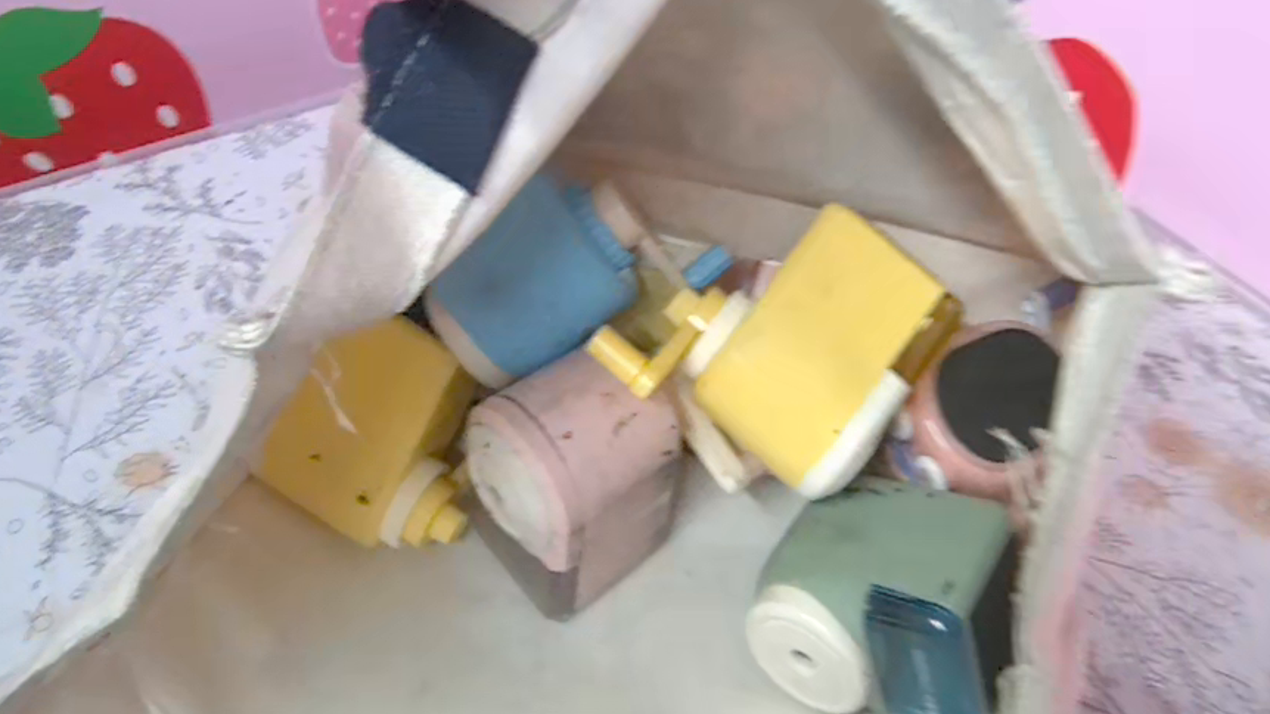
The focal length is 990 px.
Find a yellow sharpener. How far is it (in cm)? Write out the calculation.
Position in the image: (353, 459)
Edge pixels: (336, 529), (446, 352)
Size in pixels = √((446 − 336)² + (529 − 352)²) = 208 px
Actual size ≈ 7.6 cm
Distance from the camera = focal length × actual size ÷ size in pixels = 990 × 7.6 ÷ 208 = 36.2 cm
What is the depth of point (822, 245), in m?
0.351
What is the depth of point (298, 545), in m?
0.376
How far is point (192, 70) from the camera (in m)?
0.623
